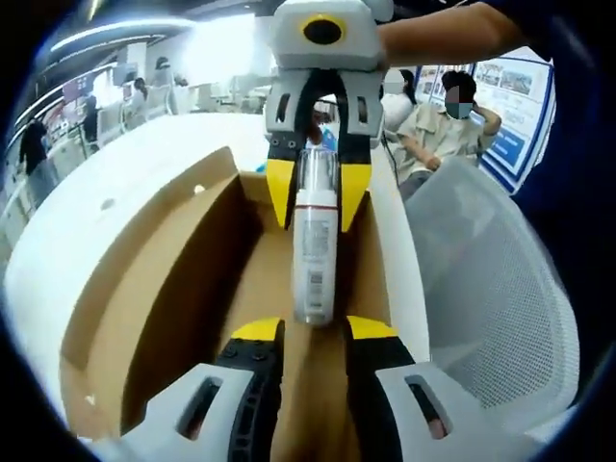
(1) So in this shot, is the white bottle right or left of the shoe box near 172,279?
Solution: Right
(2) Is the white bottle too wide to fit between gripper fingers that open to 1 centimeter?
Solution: Yes
